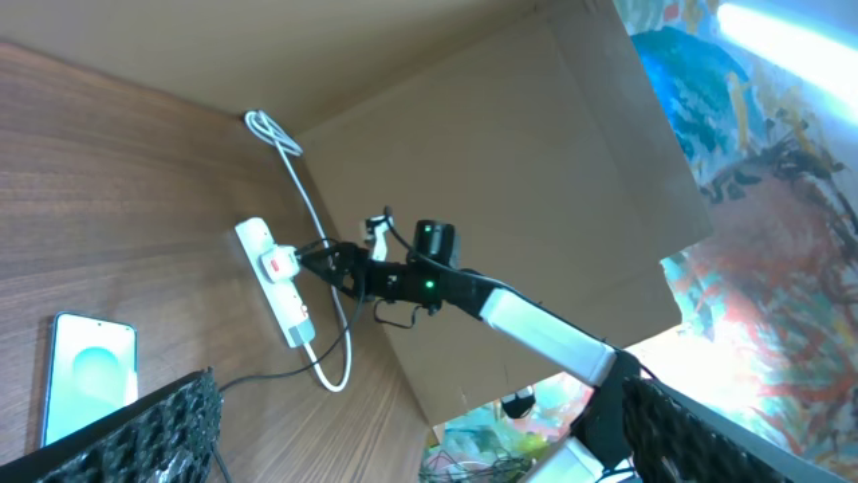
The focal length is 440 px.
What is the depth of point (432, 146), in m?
1.000
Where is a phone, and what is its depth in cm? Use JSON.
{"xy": [94, 346], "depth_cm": 35.6}
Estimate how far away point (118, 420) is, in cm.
6.8
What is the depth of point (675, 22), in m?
2.390
